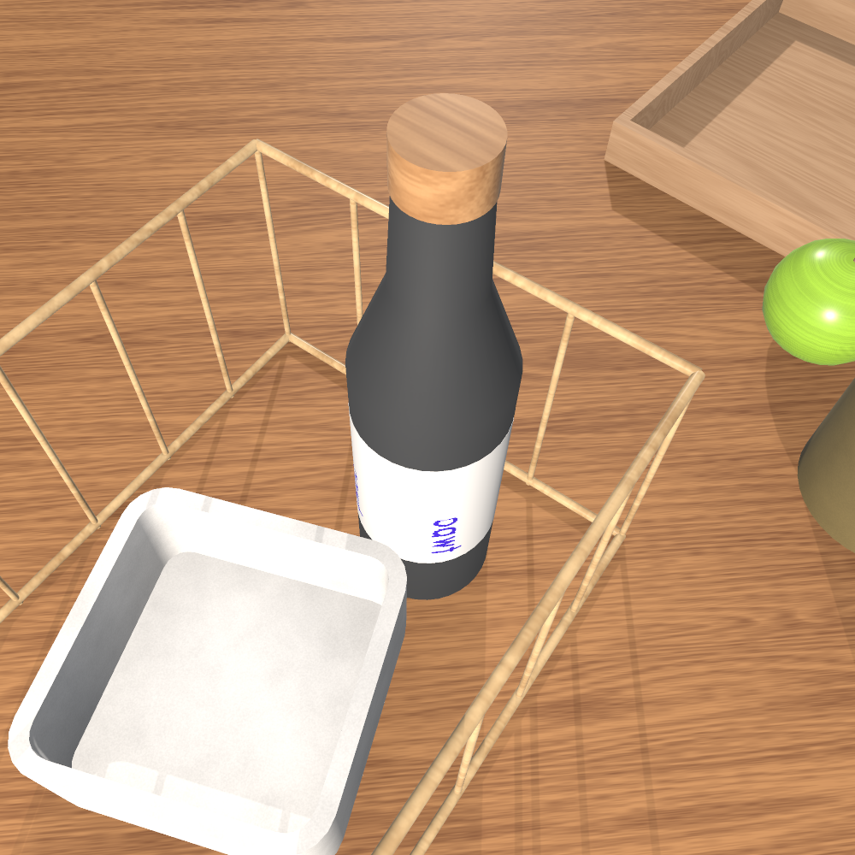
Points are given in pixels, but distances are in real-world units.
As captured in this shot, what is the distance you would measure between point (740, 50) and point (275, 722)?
1.820 feet

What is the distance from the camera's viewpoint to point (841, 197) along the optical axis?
542mm

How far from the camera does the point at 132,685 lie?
1.197ft

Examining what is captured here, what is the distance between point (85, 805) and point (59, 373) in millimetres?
223

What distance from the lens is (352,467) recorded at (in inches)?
16.90

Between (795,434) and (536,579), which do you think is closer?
(536,579)

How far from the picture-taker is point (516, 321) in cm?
48.3

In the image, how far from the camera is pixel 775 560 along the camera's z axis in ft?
1.34

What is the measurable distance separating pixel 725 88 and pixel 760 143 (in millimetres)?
58

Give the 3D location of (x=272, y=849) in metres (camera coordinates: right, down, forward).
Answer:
(-0.052, 0.141, 0.289)

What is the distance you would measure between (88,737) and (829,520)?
0.34 m

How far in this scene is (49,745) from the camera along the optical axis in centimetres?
32.5

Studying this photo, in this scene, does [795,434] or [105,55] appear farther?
[105,55]

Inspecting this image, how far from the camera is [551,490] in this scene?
1.375 feet

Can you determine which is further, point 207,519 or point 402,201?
point 207,519

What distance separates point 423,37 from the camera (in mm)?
627

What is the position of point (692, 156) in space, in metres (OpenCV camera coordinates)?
(0.159, -0.162, 0.519)

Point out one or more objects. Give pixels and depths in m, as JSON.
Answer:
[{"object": "bin", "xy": [219, 677], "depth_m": 0.368}]
